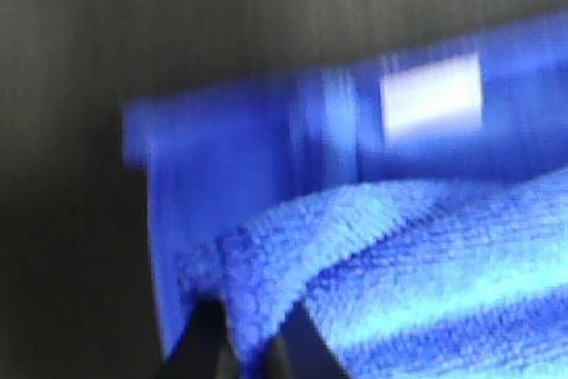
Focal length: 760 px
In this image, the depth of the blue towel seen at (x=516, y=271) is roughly 0.16 m.
